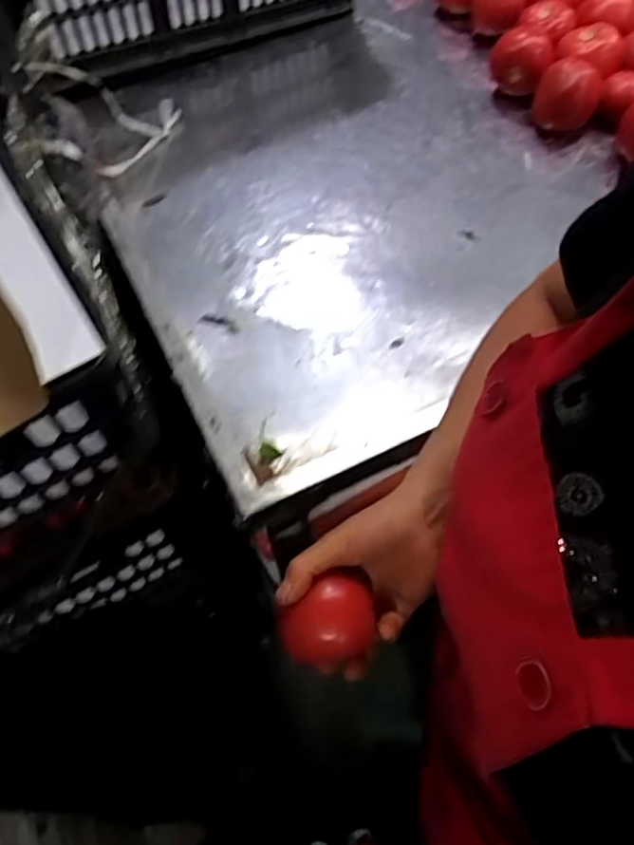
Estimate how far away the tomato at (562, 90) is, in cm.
76.2
